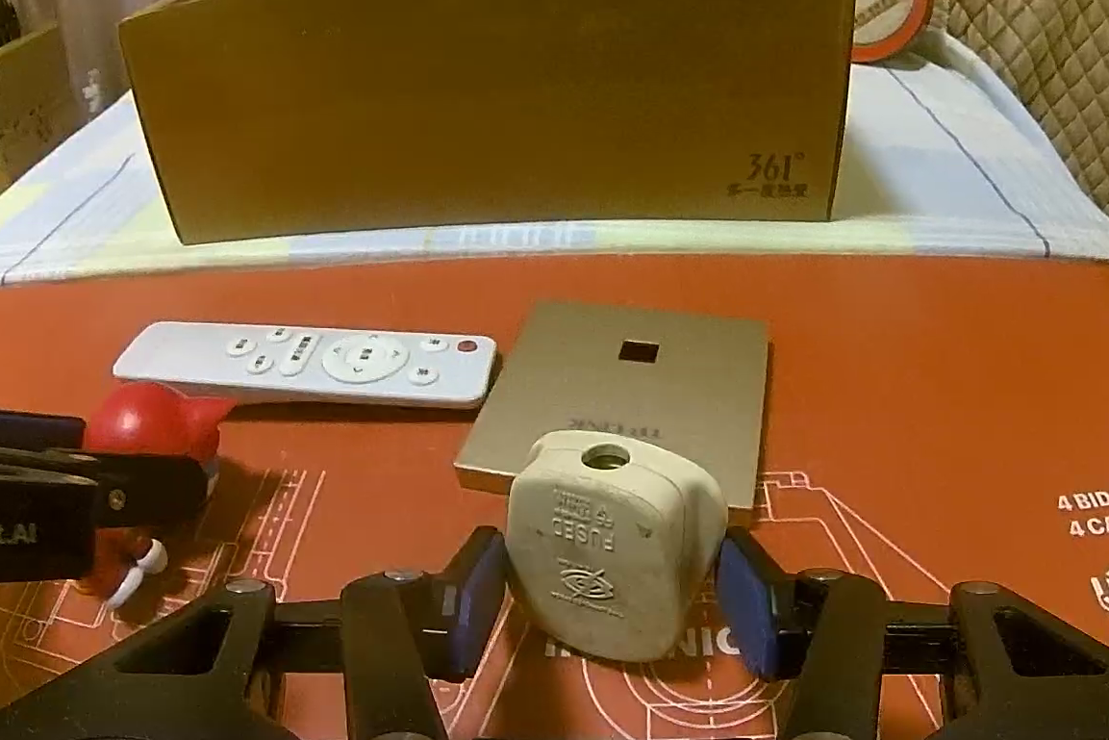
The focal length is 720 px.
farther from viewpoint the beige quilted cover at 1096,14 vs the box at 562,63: The beige quilted cover.
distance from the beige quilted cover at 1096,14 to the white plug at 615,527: 755 millimeters.
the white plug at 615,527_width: 39 millimeters.
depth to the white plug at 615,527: 125 millimeters.
